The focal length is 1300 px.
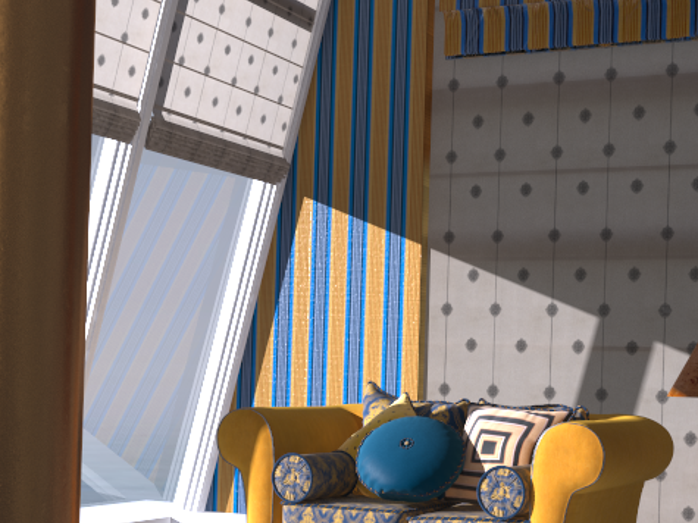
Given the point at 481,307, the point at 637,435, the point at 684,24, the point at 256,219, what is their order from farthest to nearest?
1. the point at 256,219
2. the point at 481,307
3. the point at 684,24
4. the point at 637,435

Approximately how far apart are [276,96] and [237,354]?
1617 mm

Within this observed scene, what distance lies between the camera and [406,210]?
7.86 m

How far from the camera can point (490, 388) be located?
753cm

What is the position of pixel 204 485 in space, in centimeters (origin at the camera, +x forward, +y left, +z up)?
(829, 91, -142)

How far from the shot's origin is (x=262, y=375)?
27.0 feet

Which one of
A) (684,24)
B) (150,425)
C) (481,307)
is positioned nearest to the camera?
(684,24)

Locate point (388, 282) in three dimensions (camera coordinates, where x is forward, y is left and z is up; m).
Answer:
(7.87, -0.24, -0.13)

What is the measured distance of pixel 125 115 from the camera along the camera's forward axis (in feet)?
22.4

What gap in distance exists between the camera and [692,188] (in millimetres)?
7075

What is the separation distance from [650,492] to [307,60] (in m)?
3.35

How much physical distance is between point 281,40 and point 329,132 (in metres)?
0.63

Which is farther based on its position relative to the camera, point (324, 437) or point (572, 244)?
point (572, 244)

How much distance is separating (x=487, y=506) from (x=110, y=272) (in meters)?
2.75

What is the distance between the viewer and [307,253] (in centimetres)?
816

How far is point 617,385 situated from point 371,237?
70.3 inches

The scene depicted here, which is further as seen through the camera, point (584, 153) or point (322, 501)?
point (584, 153)

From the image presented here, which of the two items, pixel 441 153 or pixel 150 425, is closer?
pixel 441 153

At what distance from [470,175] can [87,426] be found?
25.2 metres

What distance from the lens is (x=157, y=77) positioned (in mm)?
6993

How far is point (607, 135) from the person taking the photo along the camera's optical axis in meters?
7.34

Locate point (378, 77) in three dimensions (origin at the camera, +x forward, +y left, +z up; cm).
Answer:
(804, -18, 111)

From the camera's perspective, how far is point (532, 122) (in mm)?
7560
